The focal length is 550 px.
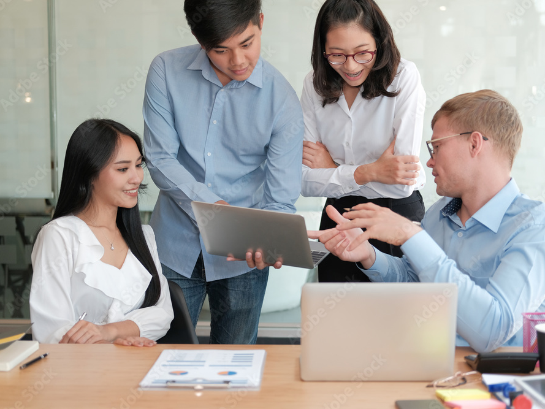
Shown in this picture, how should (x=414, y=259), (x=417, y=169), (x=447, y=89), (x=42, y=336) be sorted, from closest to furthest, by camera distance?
1. (x=414, y=259)
2. (x=42, y=336)
3. (x=417, y=169)
4. (x=447, y=89)

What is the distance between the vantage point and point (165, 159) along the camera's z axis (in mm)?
2135

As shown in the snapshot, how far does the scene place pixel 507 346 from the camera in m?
1.56

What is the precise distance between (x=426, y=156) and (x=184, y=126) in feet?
6.27

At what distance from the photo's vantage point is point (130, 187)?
2.15 meters

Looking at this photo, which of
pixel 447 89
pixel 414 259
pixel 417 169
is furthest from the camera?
pixel 447 89

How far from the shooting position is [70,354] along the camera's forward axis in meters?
1.47

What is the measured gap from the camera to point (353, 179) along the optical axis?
2272 millimetres

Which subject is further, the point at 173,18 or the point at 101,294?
the point at 173,18

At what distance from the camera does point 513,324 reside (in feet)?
4.72

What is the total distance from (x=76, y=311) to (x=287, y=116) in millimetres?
1084

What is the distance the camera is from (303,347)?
4.08ft

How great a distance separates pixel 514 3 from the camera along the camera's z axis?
3449 mm

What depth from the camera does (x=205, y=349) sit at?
1478 millimetres

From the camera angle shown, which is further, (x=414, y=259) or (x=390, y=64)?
(x=390, y=64)

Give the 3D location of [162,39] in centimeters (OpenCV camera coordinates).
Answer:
(-73, -109, 364)

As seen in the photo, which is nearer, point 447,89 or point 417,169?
point 417,169

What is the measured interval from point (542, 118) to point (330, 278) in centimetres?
208

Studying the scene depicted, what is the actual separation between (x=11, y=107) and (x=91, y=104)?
1.79 feet

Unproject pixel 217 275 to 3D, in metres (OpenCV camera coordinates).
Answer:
(-0.22, 0.28, 2.23)

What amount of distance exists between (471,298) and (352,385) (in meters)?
0.42

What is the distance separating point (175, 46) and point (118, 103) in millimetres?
537

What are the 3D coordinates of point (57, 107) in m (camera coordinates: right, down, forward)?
(-1.45, -0.65, 3.73)
